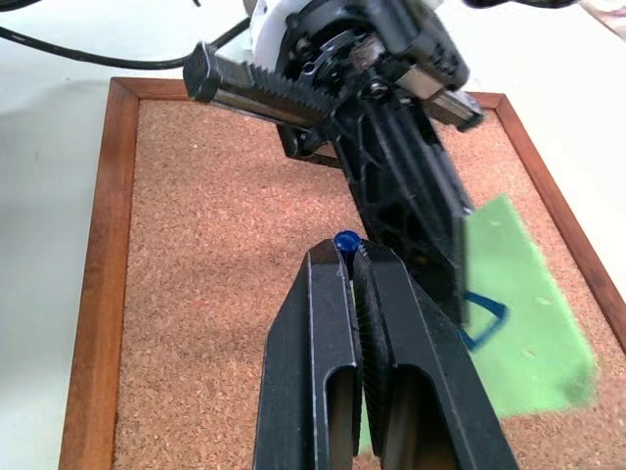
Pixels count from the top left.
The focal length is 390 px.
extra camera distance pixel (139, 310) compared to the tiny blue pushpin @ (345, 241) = 8.4 centimetres
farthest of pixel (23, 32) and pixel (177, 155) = pixel (23, 32)
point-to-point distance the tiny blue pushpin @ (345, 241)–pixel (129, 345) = 12.4 centimetres
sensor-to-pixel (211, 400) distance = 16.2 centimetres
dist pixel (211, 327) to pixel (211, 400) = 3.2 centimetres
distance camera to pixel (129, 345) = 16.7 centimetres
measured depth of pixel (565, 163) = 29.6 centimetres
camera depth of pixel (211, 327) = 17.8 centimetres
